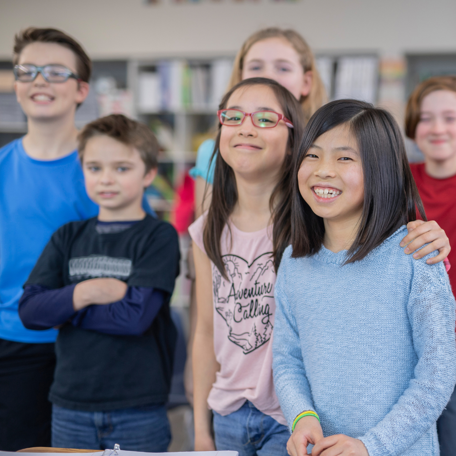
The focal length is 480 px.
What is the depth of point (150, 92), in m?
4.164
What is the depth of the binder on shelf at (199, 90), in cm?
410.5
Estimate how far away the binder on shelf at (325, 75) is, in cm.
379.3
